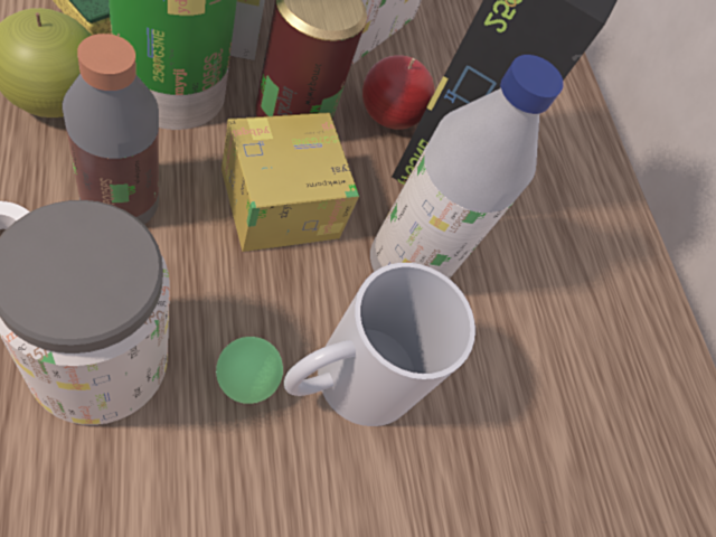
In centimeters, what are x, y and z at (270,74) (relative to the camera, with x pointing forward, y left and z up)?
(48.8, 6.7, 14.8)

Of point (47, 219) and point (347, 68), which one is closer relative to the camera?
point (47, 219)

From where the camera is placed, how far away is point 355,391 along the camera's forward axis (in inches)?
15.72

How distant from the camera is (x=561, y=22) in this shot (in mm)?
383

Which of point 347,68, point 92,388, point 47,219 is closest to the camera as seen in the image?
point 47,219

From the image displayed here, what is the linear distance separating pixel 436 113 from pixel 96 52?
23.8 centimetres

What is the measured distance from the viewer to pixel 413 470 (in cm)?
43.5

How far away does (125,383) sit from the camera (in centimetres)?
34.6

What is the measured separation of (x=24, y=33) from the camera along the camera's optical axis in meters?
0.435

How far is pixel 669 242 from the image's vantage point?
0.807 metres

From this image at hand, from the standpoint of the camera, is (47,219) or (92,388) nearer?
(47,219)

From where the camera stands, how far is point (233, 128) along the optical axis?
0.455 metres

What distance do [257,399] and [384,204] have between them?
208 mm

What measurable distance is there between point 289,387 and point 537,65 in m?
0.230

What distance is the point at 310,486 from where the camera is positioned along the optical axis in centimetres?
41.2

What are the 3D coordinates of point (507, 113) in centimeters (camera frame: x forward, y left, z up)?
(35.3, -8.2, 8.5)

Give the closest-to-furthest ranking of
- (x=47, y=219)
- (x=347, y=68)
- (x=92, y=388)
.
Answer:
(x=47, y=219), (x=92, y=388), (x=347, y=68)

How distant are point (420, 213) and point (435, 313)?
67mm

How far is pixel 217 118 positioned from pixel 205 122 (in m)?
0.012

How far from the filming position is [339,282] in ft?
1.605

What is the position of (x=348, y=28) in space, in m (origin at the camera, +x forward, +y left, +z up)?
(0.445, 0.007, 0.167)

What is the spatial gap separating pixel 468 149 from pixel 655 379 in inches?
11.18
